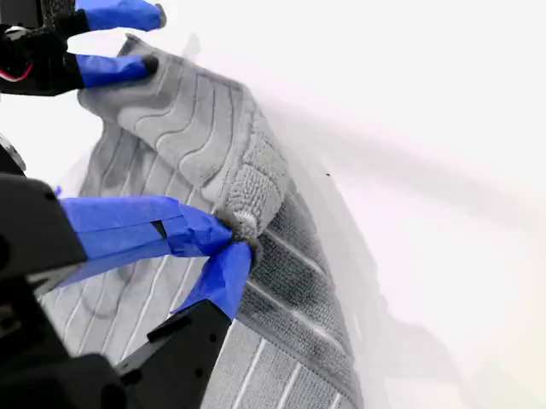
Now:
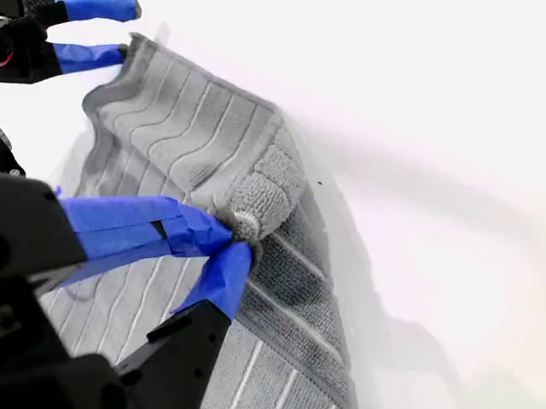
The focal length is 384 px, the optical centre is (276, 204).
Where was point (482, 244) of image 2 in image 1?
[481, 238]
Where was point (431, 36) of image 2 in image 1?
[434, 35]
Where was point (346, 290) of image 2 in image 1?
[348, 282]
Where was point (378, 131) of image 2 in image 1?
[381, 128]
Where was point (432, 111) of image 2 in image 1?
[434, 109]
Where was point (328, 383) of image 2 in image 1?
[330, 372]
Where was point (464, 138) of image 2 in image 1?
[465, 136]
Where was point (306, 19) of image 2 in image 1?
[312, 16]
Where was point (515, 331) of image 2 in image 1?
[511, 322]
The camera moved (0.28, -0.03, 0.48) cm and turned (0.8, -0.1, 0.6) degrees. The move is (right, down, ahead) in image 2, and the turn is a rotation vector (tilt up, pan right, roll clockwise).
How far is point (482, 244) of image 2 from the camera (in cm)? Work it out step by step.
Match in image 1: (481, 238)
Lens distortion: small
With the camera's turn undone = (481, 238) rotated by (-0.8, 0.1, -0.6) degrees = (483, 241)
Disparity in y = 241 - 244 = -3 px, too small to triangulate
Estimated depth ~ 15.3 cm
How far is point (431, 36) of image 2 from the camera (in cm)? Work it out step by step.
Match in image 1: (434, 35)
Lens distortion: small
With the camera's turn undone = (434, 35) rotated by (-0.8, 0.1, -0.6) degrees = (432, 40)
Disparity in y = 40 - 36 = 4 px, too small to triangulate
Estimated depth ~ 17.0 cm
